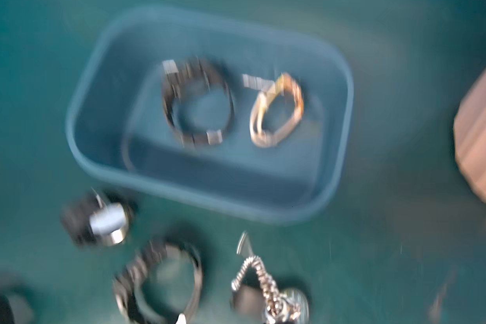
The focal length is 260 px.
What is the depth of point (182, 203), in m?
0.287
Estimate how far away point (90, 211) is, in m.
0.235
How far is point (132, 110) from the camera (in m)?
0.292
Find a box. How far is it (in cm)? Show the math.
Pixel: (181, 193)
Edges: (78, 83), (347, 142)
Span in pixels = √((347 - 78)² + (142 - 83)²) = 275 px
True span ≈ 24.8 cm
Distance from the camera = focal length × true span / span in pixels = 260 × 24.8 / 275 = 23.4 cm
